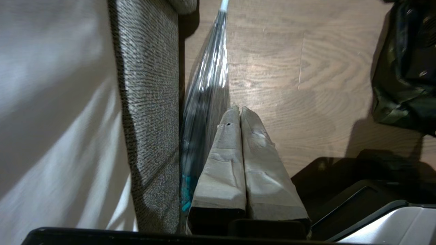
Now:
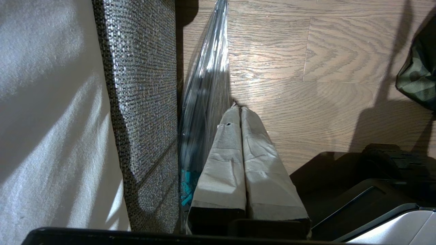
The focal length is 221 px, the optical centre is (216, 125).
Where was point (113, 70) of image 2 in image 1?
[125, 74]
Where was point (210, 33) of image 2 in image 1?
[210, 44]
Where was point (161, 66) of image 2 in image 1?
[165, 73]
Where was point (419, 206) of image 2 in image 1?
[409, 202]
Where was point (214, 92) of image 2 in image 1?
[214, 99]
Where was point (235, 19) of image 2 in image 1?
[233, 32]
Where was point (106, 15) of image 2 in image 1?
[120, 26]
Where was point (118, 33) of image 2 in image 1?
[130, 42]
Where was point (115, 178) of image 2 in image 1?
[124, 171]
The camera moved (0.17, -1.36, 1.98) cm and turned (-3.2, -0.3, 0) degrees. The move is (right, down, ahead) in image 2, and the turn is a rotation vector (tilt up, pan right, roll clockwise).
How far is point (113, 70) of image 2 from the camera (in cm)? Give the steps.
In image 1: (125, 74)
Lens distortion: small
Without the rotation = (125, 74) rotated by (3.2, 0.3, 0) degrees = (125, 61)
Parallax in x = 125 - 113 = 12 px
Pixels from centre = 125 - 216 = -91 px
Depth = (focal length · move right - pixels from centre · move ahead) / parallax = (221 · 0.17 - (-91) · 1.98) / 12 = (37.57 - (-180.18)) / 12 = 217.75 / 12 = 18.1 cm
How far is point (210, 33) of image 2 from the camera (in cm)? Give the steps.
In image 1: (210, 44)
Lens distortion: small
Without the rotation = (210, 44) rotated by (3.2, 0.3, 0) degrees = (211, 30)
Parallax in y = 30 - 33 = -3 px, too small to triangulate
Estimated depth ≈ 45.7 cm
